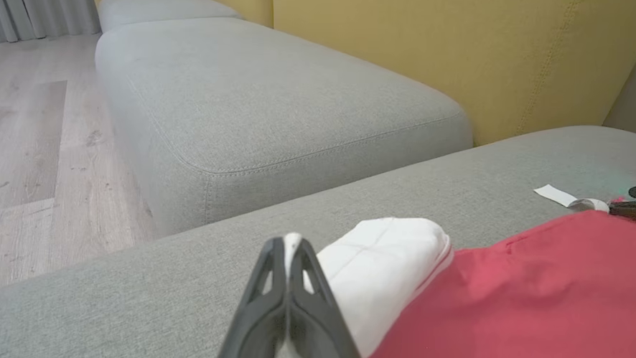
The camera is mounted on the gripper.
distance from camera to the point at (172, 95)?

612 mm

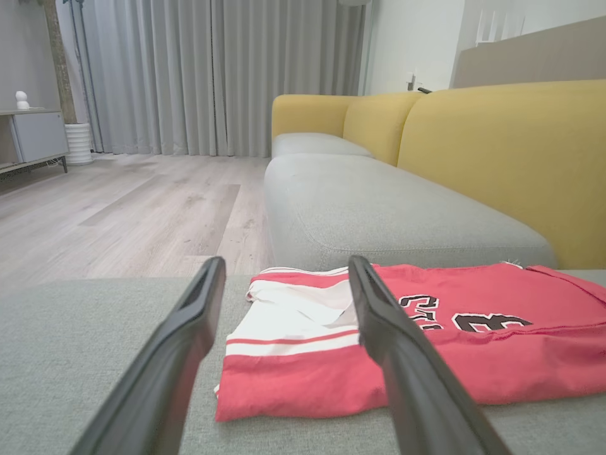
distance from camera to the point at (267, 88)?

3403 mm

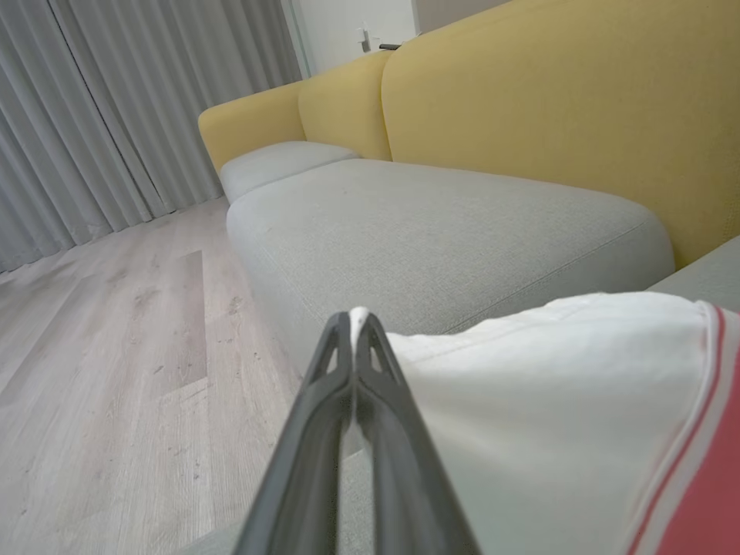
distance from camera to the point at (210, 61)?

2903 mm

